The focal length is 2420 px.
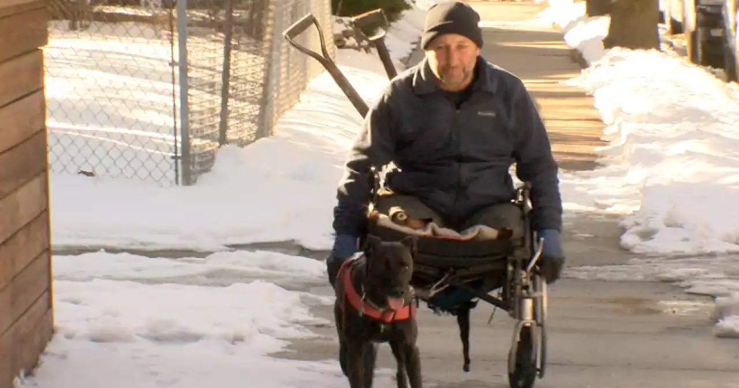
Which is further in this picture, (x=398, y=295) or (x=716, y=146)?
(x=716, y=146)

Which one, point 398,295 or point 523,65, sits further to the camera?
point 523,65

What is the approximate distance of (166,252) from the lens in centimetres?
1442

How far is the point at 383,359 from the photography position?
10.6m

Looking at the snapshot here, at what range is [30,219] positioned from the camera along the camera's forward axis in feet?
31.3

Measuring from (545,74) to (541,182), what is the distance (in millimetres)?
26705

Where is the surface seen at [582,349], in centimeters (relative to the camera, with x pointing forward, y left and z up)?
(1094, -96, -70)

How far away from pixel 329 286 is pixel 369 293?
516 cm

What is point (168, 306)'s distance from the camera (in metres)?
11.7

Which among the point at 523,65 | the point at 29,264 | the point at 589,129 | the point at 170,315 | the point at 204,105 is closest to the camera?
the point at 29,264

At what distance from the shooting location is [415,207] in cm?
907

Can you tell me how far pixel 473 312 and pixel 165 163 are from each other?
7.43 meters

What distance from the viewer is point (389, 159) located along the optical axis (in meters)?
9.35

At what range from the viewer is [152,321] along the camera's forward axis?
11047 millimetres

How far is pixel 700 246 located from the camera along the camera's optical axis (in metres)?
15.0

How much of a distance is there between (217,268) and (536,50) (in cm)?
3061

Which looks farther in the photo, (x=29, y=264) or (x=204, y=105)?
(x=204, y=105)

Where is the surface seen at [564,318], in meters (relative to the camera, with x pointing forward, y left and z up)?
(12.05, -0.97, -0.62)

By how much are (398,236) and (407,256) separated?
849 mm

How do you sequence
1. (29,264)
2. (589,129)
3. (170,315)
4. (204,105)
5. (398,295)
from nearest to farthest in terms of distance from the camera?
(398,295) < (29,264) < (170,315) < (204,105) < (589,129)

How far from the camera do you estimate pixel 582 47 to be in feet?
143

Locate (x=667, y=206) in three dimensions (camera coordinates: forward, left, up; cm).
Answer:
(1687, -208, -9)

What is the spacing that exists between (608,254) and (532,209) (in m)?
5.73
